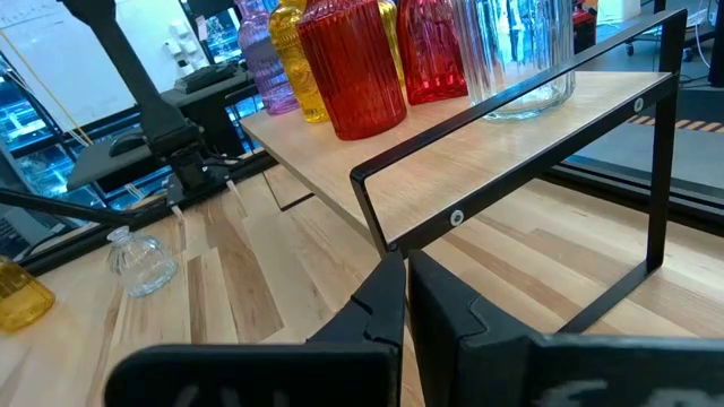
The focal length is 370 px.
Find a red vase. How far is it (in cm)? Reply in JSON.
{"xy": [341, 29], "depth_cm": 24.5}
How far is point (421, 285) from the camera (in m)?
0.08
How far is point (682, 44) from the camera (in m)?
0.20
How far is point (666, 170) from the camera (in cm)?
23.9
